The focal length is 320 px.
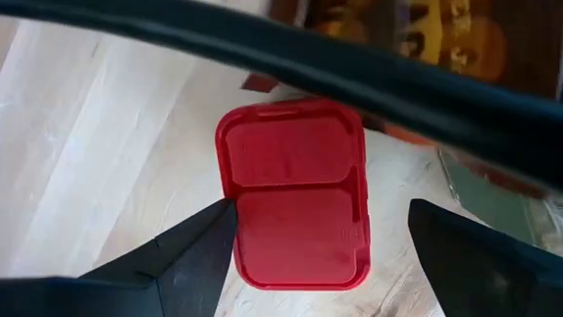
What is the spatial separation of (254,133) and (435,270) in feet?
0.222

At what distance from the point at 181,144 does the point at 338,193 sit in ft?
0.370

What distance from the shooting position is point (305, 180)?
10.5 centimetres

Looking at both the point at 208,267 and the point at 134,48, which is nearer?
the point at 208,267

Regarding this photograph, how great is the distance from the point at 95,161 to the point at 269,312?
0.144 m

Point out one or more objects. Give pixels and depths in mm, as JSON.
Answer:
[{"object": "small red box", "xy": [297, 207], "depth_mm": 108}]

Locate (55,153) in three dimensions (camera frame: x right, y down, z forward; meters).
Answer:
(-0.130, -0.003, 0.187)

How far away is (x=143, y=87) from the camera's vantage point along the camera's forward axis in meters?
0.178

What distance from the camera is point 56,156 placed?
0.188 m

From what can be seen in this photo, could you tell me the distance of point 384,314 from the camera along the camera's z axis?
8.35 inches

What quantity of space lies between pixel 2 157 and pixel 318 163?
19.2 centimetres

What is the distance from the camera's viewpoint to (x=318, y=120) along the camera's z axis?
0.100 metres

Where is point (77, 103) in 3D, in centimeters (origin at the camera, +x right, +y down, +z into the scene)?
(-11.3, -3.1, 18.0)

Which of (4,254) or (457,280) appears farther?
(4,254)

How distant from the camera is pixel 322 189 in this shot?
0.346 ft

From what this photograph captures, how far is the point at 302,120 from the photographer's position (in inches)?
3.97

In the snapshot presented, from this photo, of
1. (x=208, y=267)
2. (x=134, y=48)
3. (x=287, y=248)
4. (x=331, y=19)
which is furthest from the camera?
(x=134, y=48)

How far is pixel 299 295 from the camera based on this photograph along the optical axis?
209 millimetres
